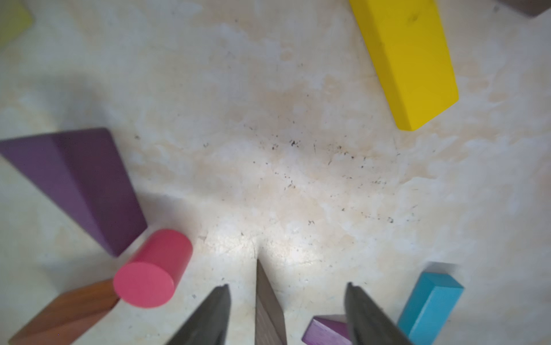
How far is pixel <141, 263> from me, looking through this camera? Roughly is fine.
10 cm
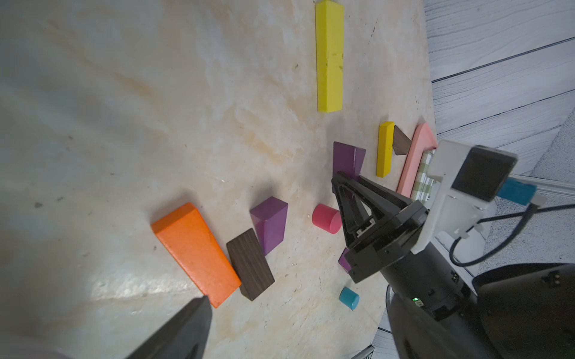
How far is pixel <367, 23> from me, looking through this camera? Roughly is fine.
25 cm
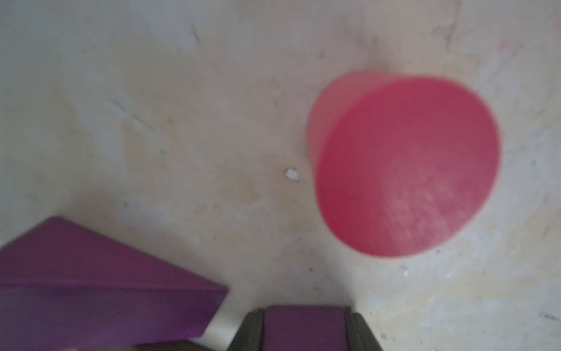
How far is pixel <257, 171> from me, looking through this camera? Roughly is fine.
7 cm
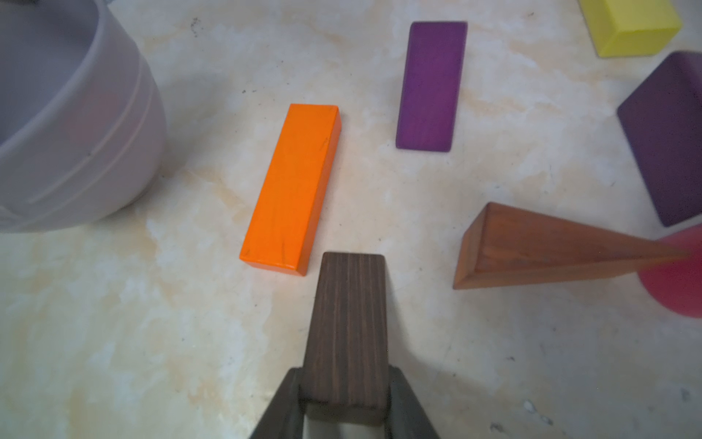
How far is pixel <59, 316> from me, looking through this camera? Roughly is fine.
13 cm
